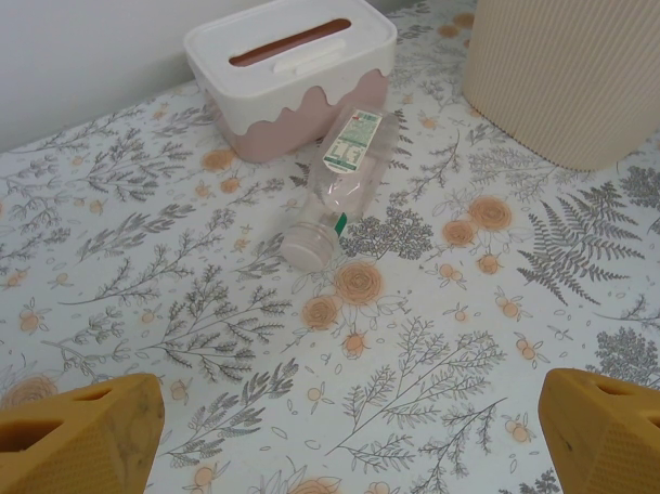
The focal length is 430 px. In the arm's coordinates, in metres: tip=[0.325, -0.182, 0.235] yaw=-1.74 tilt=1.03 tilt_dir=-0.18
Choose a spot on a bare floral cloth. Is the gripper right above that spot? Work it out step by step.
Bare floral cloth: at (384, 372)
Where the gripper would land: (347, 476)
Offset right in the picture ≈ 0.030 m
Offset up in the picture ≈ 0.070 m
Picture right, in the arm's axes = (cos(yaw), sin(yaw)) = (cos(-1.74), sin(-1.74)) = (-0.168, -0.986)
Picture up, in the arm's axes = (-sin(yaw), cos(yaw)) = (0.986, -0.168)
Move = offset right × picture right + offset up × picture up = 0.030 × (-0.168, -0.986) + 0.070 × (0.986, -0.168) = (0.064, -0.041) m
Target = tip + move = (0.325, -0.182) + (0.064, -0.041) = (0.389, -0.223) m
Length of the move = √(0.064² + (-0.041)²) = 0.076 m
Lined up (within 0.02 m)? 0.076 ≥ 0.02, so no
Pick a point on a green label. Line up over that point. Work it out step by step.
Green label: at (343, 158)
Where the gripper would land: (347, 476)
Offset right in the picture ≈ -0.001 m
Offset up in the picture ≈ 0.232 m
Picture right, in the arm's axes = (cos(yaw), sin(yaw)) = (cos(-1.74), sin(-1.74)) = (-0.168, -0.986)
Picture up, in the arm's axes = (-sin(yaw), cos(yaw)) = (0.986, -0.168)
Move = offset right × picture right + offset up × picture up = -0.001 × (-0.168, -0.986) + 0.232 × (0.986, -0.168) = (0.229, -0.038) m
Target = tip + move = (0.325, -0.182) + (0.229, -0.038) = (0.554, -0.220) m
Length of the move = √(0.229² + (-0.038)²) = 0.232 m
Lined up before the move (within 0.02 m)? 0.232 ≥ 0.02, so no
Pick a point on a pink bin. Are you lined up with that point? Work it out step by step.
Pink bin: at (277, 66)
Where the gripper would land: (347, 476)
Offset right in the picture ≈ -0.059 m
Offset up in the picture ≈ 0.319 m
Picture right, in the arm's axes = (cos(yaw), sin(yaw)) = (cos(-1.74), sin(-1.74)) = (-0.168, -0.986)
Picture up, in the arm's axes = (-sin(yaw), cos(yaw)) = (0.986, -0.168)
Move = offset right × picture right + offset up × picture up = -0.059 × (-0.168, -0.986) + 0.319 × (0.986, -0.168) = (0.324, 0.005) m
Target = tip + move = (0.325, -0.182) + (0.324, 0.005) = (0.649, -0.177) m
Length of the move = √(0.324² + 0.005²) = 0.324 m
Lined up (within 0.02 m)? 0.324 ≥ 0.02, so no
